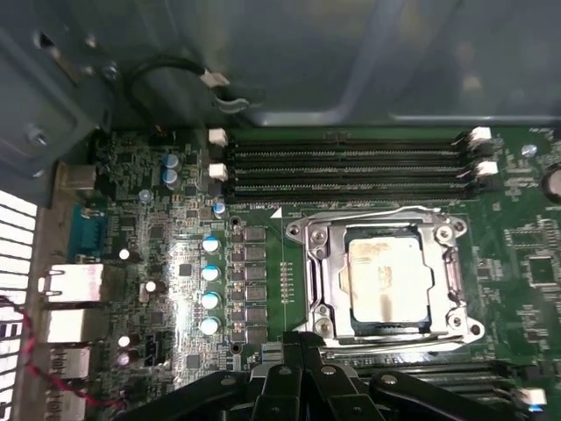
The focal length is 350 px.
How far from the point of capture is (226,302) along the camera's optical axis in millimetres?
182

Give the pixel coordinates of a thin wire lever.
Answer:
[367, 213]

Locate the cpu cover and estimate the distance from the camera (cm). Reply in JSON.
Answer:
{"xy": [319, 273], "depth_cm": 18.3}

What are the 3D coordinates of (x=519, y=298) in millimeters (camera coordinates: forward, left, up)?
(189, -132, -46)

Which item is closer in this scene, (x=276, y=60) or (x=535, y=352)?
(x=276, y=60)

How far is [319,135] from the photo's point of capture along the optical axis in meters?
0.21

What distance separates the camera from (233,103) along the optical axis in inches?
7.22

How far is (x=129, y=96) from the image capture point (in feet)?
0.52

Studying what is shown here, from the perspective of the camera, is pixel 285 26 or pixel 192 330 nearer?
pixel 285 26

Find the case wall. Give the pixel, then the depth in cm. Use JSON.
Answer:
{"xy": [351, 62], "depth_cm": 15.8}

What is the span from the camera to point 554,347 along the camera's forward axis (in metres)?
0.18

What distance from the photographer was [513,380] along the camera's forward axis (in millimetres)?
169

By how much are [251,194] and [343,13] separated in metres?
0.10

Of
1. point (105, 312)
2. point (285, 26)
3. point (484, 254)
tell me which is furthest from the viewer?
point (484, 254)

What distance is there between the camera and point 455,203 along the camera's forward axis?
20.0cm

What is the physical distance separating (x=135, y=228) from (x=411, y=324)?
155 millimetres

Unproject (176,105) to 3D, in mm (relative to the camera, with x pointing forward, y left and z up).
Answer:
(183, 54, 57)

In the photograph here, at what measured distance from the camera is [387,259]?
183mm

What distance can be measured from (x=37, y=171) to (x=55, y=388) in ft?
0.32

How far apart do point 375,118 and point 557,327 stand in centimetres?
15.2
